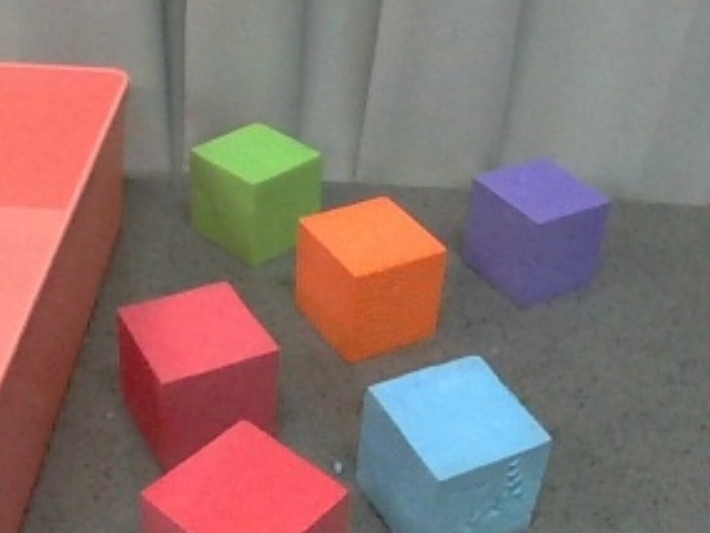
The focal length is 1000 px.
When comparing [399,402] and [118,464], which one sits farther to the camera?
[118,464]

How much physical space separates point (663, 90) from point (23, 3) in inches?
17.06

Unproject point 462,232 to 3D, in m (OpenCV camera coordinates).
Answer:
(0.072, -0.023, 0.681)

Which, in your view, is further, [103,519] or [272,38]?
[272,38]

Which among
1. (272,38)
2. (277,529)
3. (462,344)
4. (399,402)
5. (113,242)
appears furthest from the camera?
(272,38)

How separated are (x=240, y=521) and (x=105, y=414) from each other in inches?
6.10

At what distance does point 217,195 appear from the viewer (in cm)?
62.5

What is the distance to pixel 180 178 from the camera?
718 millimetres

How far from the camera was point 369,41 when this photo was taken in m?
0.68

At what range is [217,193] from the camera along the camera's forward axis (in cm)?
62.4

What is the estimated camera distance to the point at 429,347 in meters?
0.57

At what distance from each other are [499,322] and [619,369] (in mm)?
74

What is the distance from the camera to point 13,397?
389 mm

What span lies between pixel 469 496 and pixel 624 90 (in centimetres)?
36.7

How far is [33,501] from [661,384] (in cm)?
34.0

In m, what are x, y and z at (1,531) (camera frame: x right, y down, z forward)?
(-0.144, 0.108, 0.397)

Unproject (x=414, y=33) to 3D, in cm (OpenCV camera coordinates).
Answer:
(3.9, -15.3, 65.8)

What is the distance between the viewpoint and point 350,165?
0.73 m

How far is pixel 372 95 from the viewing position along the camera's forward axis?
68.7 cm

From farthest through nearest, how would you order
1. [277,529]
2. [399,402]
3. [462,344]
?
[462,344]
[399,402]
[277,529]

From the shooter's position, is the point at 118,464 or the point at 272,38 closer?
the point at 118,464

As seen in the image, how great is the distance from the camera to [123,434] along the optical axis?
0.49 m

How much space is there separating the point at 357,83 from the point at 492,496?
35.7 centimetres
